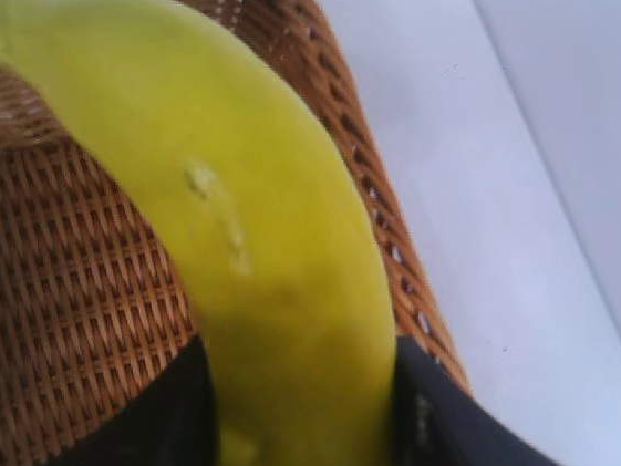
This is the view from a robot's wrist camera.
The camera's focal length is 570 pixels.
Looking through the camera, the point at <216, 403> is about 0.098 m away.
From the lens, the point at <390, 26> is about 0.281 m away.
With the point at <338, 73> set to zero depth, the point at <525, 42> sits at 0.125 m.
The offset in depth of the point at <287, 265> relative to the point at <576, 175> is -0.219 m.
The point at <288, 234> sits 0.088 m from the camera.
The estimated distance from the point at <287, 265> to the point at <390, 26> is 0.225 m.
